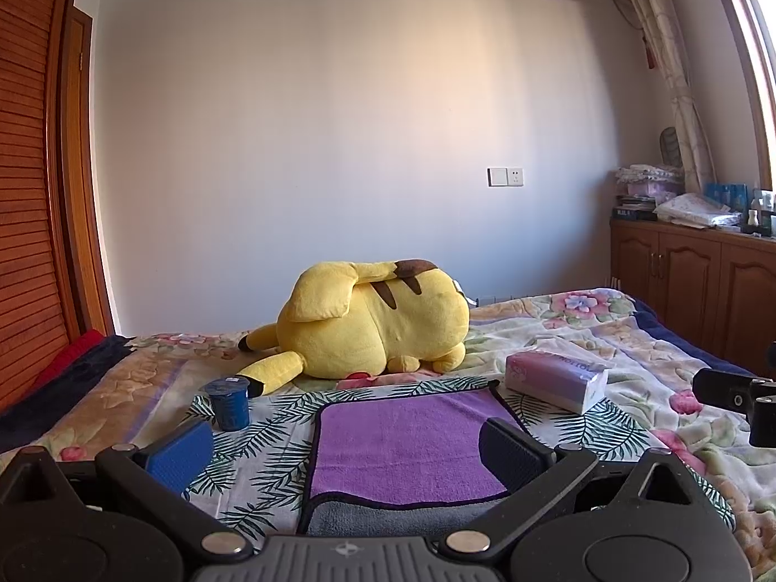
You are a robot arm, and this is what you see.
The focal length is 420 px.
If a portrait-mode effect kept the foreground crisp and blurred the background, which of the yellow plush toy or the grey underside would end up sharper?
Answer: the grey underside
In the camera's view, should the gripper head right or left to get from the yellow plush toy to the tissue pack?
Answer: right
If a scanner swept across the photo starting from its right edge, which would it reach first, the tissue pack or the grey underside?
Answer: the tissue pack
